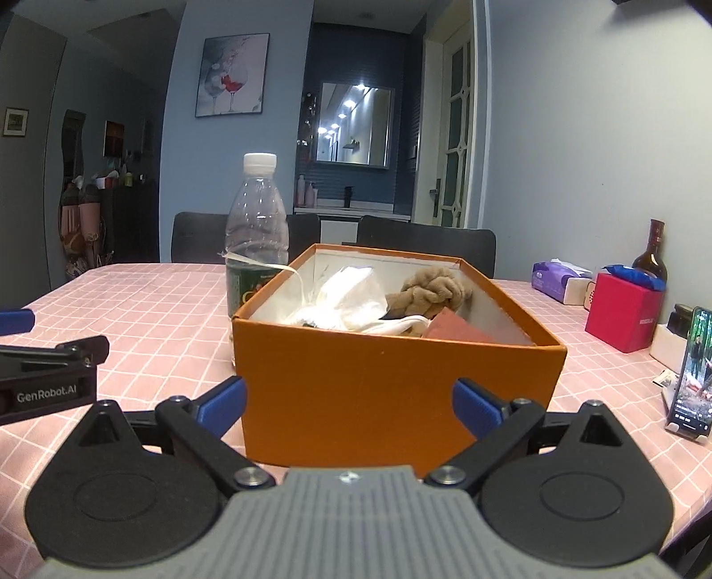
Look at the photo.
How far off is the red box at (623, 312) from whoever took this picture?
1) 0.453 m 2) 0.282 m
1)
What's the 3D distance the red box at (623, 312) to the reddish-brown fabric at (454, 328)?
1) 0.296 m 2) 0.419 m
2)
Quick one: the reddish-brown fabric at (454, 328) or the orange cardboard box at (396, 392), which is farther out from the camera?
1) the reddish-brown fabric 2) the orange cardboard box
1)
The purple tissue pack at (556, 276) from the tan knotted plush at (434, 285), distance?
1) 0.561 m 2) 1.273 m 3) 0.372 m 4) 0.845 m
1)
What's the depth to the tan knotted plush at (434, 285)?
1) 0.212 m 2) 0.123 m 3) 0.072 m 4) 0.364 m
4)
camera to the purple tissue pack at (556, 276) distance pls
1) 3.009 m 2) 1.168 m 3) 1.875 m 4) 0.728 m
4)
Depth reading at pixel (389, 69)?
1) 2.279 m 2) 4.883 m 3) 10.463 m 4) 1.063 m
1)
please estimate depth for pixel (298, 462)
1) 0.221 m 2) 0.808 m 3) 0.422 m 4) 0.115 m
1)
